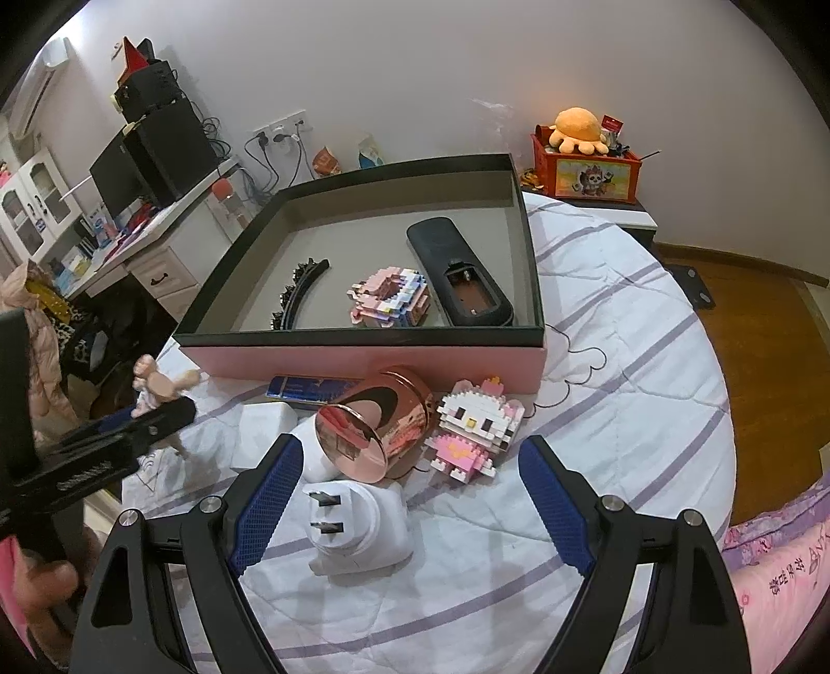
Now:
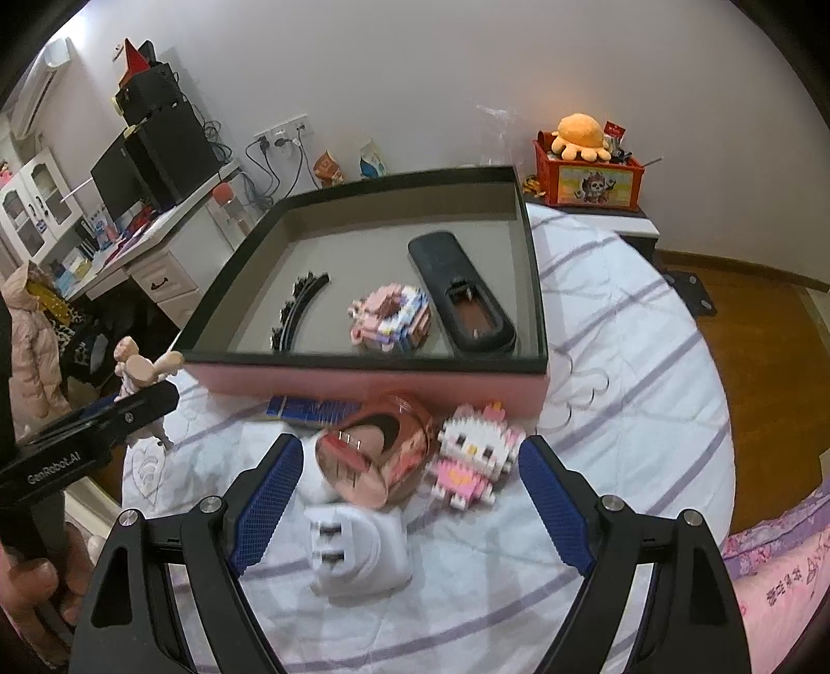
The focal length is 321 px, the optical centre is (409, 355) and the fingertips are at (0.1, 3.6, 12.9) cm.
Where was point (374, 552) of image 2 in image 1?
[374, 525]
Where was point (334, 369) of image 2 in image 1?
[333, 347]
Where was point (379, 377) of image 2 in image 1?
[378, 353]
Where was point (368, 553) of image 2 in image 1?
[367, 527]
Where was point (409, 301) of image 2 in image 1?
[407, 282]
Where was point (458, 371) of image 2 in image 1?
[457, 346]
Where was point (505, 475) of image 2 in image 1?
[505, 448]
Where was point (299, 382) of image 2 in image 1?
[299, 362]
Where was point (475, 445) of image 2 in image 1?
[474, 418]
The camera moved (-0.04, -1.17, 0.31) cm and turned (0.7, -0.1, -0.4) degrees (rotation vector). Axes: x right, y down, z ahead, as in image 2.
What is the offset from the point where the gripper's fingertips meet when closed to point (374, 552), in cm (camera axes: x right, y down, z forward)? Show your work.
In image 1: (374, 525)
Lens distortion: too large to triangulate
Depth ≈ 12.4 cm
Right of the camera ≈ -1.5 cm
Down from the camera ≈ 8.8 cm
From the fingertips = (right, down, depth) - fingertips = (-1.5, 8.8, 12.4) - (0.1, 3.6, 12.9) = (-1.6, 5.2, -0.5) cm
Would the fingertips close on that exact spot? no
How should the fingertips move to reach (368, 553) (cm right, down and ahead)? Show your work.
In image 1: (367, 527)
Lens distortion: too large to triangulate
Depth ≈ 12.1 cm
Right of the camera ≈ -1.8 cm
Down from the camera ≈ 8.7 cm
From the fingertips = (right, down, depth) - fingertips = (-1.8, 8.7, 12.1) - (0.1, 3.6, 12.9) = (-1.9, 5.1, -0.8) cm
Would the fingertips close on that exact spot? no
